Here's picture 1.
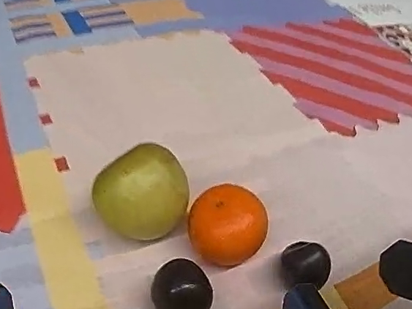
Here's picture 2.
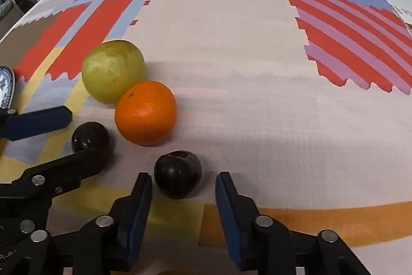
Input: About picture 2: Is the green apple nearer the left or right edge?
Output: Left
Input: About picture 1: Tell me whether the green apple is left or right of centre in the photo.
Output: Left
